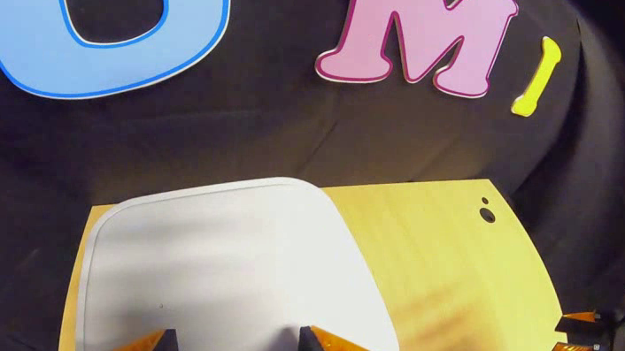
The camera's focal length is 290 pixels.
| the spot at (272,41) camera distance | 31.1 cm. |
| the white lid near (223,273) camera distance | 17.9 cm. |
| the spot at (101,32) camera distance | 20.5 cm. |
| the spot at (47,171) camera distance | 32.1 cm. |
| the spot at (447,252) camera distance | 58.7 cm. |
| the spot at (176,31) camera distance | 25.0 cm. |
